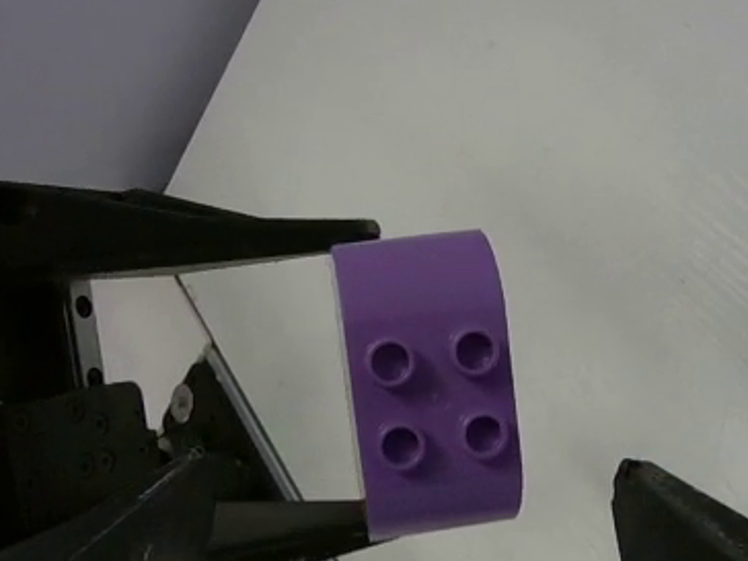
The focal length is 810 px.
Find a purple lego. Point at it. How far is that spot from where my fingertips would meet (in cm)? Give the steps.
Where the fingertips would meet: at (410, 476), depth ≈ 14.9 cm
Purple lego: at (424, 319), depth ≈ 15.6 cm
Ahead = object depth - fingertip depth = 15.6 - 14.9 = 0.7 cm
Right of the fingertips ≈ 0.3 cm
Down from the fingertips ≈ -2.9 cm
Total distance = √(ahead² + right² + down²) = √(0.7² + 0.3² + (-2.9)²) = 3.0 cm
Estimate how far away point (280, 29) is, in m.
0.57
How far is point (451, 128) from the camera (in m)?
0.46
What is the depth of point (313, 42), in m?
0.55
